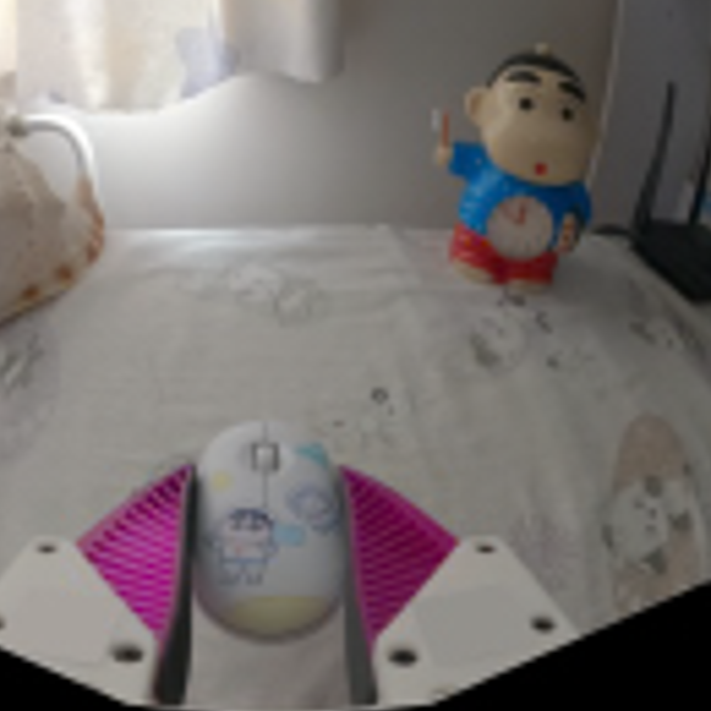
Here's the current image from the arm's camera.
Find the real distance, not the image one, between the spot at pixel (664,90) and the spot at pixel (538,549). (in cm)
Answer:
80.5 centimetres or so.
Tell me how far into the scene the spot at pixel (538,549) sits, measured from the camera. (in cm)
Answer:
Around 25.9 centimetres.
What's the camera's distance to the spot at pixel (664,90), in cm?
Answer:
Close to 61.3 centimetres.
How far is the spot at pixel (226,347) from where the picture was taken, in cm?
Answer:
The depth is 35.3 centimetres.
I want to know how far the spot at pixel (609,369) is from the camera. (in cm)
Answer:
The spot at pixel (609,369) sits about 38.3 centimetres away.
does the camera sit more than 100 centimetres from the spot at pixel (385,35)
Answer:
no
